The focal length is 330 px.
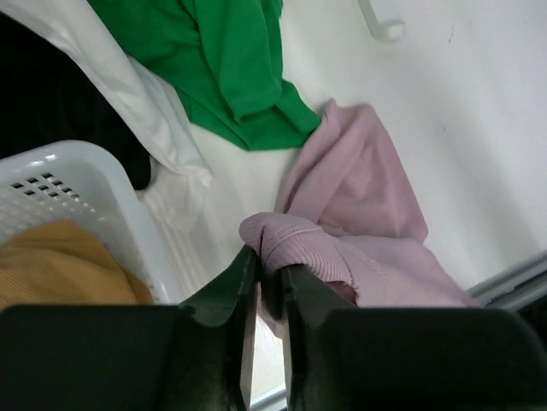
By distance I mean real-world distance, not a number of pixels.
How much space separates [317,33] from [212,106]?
0.167 metres

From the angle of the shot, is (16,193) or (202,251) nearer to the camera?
(16,193)

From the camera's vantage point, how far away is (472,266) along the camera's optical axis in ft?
1.289

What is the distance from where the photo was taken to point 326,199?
356 millimetres

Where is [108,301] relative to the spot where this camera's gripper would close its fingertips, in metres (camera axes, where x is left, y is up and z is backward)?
(0.133, -0.056, -0.119)

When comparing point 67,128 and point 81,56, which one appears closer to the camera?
point 81,56

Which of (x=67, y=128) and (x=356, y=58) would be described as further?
(x=356, y=58)

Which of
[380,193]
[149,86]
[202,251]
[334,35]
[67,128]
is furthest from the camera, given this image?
[334,35]

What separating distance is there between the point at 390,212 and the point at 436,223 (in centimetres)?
7.1

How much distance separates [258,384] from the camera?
1.106ft

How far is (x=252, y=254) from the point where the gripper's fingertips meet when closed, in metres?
0.025

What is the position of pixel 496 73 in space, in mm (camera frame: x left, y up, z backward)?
(-293, 179, -435)

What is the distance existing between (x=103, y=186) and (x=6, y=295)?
0.096 m

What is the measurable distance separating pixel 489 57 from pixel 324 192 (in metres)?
0.306

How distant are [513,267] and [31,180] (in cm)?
50.8

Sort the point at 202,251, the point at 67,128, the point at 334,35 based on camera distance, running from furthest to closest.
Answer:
the point at 334,35 → the point at 202,251 → the point at 67,128

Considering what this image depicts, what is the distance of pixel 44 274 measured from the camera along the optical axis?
23.1 centimetres

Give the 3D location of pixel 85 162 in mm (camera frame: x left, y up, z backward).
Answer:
(138, 34, -240)

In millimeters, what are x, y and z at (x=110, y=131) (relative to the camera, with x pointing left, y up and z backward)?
(137, 65, -277)

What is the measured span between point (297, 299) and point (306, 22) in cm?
40.2

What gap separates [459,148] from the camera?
0.411 m

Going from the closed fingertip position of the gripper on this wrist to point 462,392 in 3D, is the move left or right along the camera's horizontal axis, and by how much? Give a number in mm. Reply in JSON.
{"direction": "right", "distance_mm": 19}

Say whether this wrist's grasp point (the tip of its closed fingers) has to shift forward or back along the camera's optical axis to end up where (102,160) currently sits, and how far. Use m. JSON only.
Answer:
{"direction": "forward", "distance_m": 0.091}

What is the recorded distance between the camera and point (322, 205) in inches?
13.98

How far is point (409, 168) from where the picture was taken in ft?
1.299

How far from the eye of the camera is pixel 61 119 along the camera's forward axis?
0.279 metres

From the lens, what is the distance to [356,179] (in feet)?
1.239
